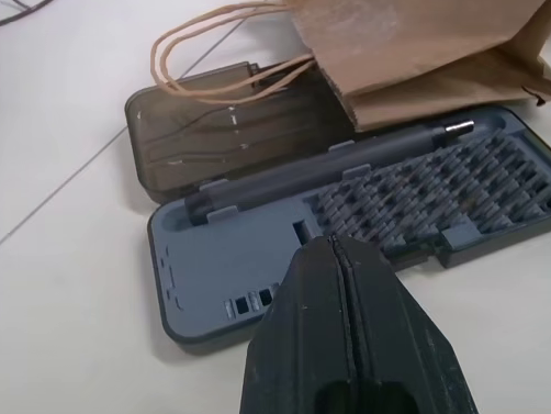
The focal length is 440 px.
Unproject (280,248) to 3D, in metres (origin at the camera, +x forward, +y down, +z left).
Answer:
(0.197, 0.019, -0.002)

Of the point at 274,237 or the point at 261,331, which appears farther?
the point at 274,237

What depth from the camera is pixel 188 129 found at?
0.847 feet

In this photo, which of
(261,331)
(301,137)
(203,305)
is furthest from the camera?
(301,137)

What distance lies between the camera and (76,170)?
0.885 feet

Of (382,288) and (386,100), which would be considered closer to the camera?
(382,288)

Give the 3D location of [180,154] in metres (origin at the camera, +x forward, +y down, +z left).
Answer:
(0.246, -0.030, 0.053)

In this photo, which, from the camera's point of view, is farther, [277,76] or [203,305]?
[277,76]

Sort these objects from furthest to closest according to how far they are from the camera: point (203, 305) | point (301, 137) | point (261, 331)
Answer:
1. point (301, 137)
2. point (203, 305)
3. point (261, 331)

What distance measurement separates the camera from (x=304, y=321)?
65 millimetres

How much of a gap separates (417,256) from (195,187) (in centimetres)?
11.7

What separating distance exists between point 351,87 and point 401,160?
0.154 ft

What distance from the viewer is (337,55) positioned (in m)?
0.25

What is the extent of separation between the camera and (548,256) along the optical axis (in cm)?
19.4

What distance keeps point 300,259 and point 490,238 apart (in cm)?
14.1

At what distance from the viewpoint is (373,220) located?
0.20m

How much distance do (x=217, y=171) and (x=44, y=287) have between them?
4.11 inches

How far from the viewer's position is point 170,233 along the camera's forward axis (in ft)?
0.69

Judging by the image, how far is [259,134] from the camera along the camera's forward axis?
250 millimetres

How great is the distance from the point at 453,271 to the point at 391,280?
5.41 inches

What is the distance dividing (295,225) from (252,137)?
2.66 inches

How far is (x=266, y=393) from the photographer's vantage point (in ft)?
0.20

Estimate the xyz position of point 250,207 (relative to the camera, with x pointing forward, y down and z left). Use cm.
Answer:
(21.3, 0.0, 1.2)
